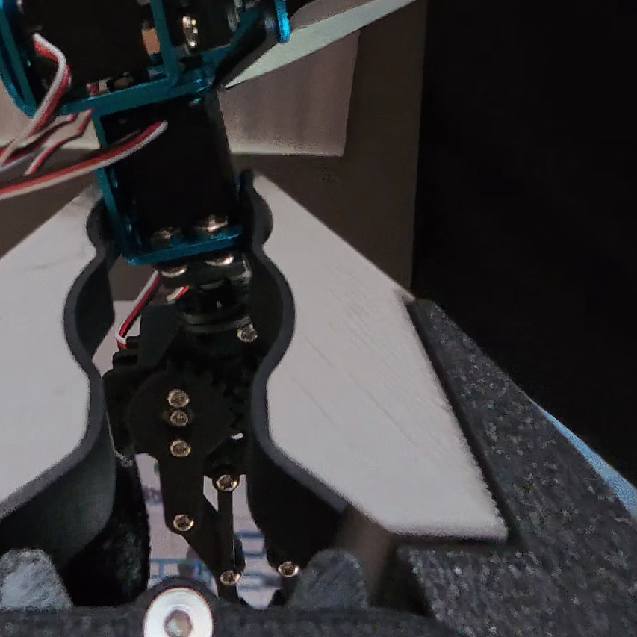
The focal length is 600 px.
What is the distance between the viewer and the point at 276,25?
11.9cm

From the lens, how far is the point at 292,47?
0.467 feet

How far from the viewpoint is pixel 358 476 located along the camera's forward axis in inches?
2.91

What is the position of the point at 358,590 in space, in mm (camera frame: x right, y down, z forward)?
(3, 25, 64)

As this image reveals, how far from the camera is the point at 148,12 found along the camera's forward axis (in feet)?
0.334

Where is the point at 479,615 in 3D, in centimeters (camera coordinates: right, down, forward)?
(1.3, 2.7, 6.5)

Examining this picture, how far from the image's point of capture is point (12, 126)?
0.365 meters

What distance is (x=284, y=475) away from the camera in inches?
2.90

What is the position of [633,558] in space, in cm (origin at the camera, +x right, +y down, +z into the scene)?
(3.0, 2.3, 7.3)

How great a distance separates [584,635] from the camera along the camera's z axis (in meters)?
0.066

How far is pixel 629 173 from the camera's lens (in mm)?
320

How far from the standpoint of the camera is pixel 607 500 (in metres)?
0.078
